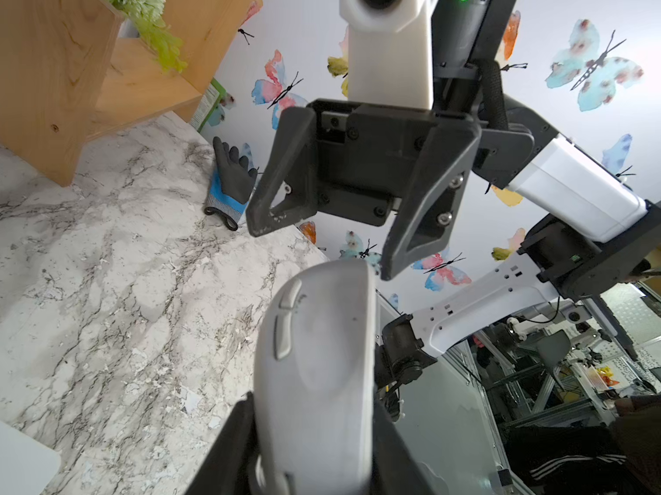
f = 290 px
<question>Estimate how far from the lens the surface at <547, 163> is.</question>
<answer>Estimated at 25 centimeters.</answer>
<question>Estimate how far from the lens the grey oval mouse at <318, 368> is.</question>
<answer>Estimated at 7 centimeters.</answer>
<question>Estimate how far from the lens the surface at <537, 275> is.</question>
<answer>Estimated at 40 centimeters.</answer>
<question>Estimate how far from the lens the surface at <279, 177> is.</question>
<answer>Estimated at 15 centimeters.</answer>
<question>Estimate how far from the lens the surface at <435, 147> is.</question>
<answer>Estimated at 14 centimeters.</answer>
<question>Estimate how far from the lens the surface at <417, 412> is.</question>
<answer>Estimated at 64 centimeters.</answer>
